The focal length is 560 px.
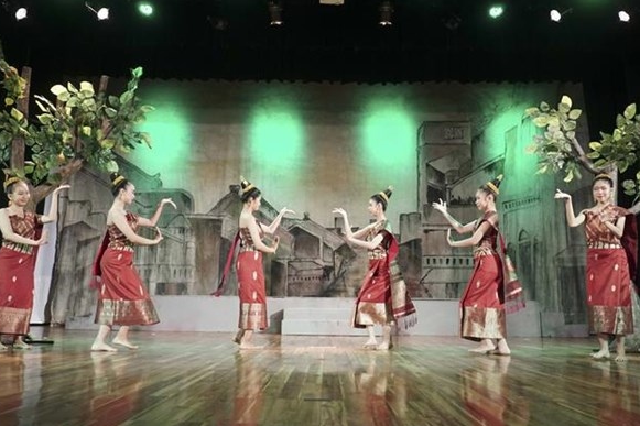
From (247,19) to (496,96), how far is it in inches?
160

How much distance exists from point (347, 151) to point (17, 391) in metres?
6.93

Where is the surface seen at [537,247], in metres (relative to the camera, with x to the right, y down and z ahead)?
(3.06, 0.48, 7.92)

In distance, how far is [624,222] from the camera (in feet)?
13.4

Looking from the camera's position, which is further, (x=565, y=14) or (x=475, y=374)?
(x=565, y=14)

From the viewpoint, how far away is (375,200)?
15.6 ft

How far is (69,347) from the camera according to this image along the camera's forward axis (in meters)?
4.44

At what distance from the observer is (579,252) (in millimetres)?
7771

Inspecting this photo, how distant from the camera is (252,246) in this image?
4504 mm

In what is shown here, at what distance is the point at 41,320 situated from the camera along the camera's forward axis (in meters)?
7.87

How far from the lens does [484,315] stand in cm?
419

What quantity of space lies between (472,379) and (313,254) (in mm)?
5678

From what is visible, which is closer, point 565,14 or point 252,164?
point 565,14

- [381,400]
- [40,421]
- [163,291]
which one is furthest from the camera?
[163,291]

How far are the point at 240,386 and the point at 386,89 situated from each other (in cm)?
706

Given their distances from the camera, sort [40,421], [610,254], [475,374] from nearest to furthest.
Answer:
[40,421]
[475,374]
[610,254]

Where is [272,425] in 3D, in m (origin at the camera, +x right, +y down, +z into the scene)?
(-0.13, 0.59, 1.58)

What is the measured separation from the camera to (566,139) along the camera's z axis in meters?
4.92

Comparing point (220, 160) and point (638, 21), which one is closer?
point (638, 21)

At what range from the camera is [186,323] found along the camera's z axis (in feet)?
24.6

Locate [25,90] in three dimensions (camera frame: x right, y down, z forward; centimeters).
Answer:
(-240, -100, 461)

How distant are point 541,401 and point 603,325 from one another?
227 centimetres

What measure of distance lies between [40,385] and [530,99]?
7.83 metres
